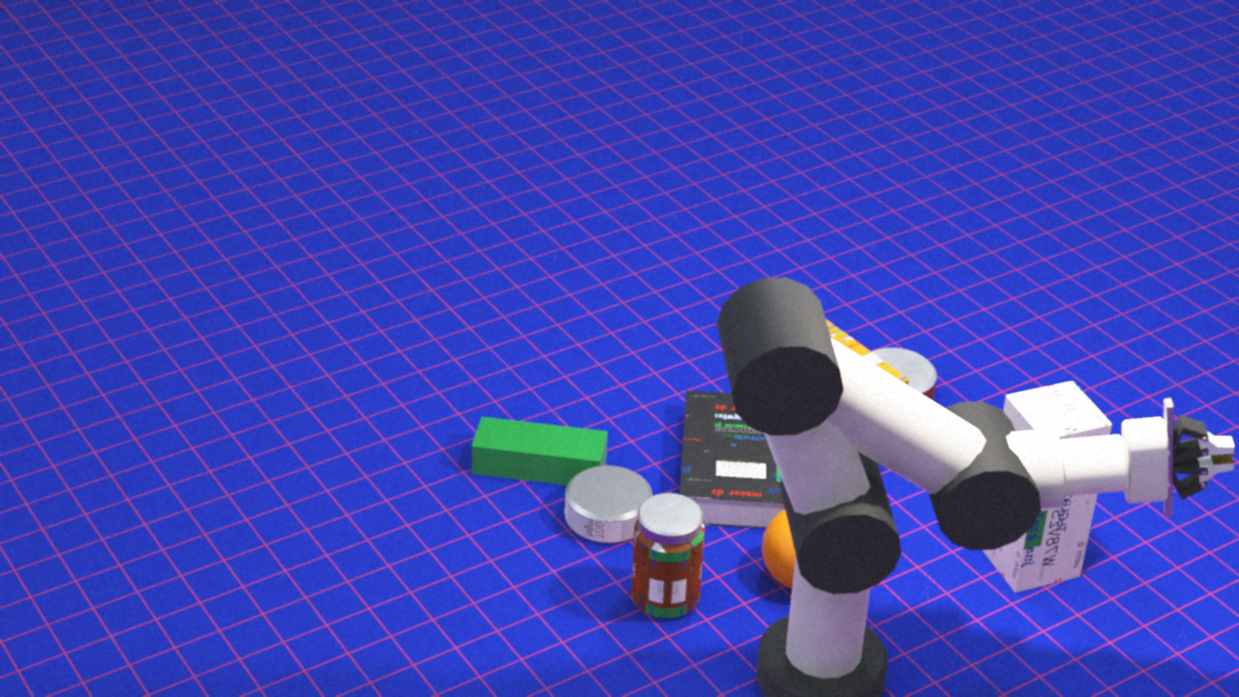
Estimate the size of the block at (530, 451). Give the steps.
Actual span: about 13.4 cm
Endpoints: (472, 444), (605, 460)
Apparent span = sqrt((605 - 472)^2 + (460 - 444)^2) = 134 px
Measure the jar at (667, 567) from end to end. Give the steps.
Actual span: about 11.5 cm
Endpoints: (665, 617), (670, 494)
Apparent span = sqrt((670 - 665)^2 + (617 - 494)^2) = 123 px
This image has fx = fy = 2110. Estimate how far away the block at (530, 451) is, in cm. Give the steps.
Distance from the camera = focal length * actual span / apparent span = 2110 * 13.4 / 134 = 211.0 cm
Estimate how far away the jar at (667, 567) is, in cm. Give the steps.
Distance from the camera = focal length * actual span / apparent span = 2110 * 11.5 / 123 = 197.3 cm
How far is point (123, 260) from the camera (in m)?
2.43
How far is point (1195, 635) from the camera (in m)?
1.97
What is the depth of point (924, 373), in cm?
224.0
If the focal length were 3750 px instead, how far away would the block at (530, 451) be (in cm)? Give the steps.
Distance from the camera = focal length * actual span / apparent span = 3750 * 13.4 / 134 = 375.0 cm
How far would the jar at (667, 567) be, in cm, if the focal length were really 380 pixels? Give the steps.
Distance from the camera = focal length * actual span / apparent span = 380 * 11.5 / 123 = 35.5 cm
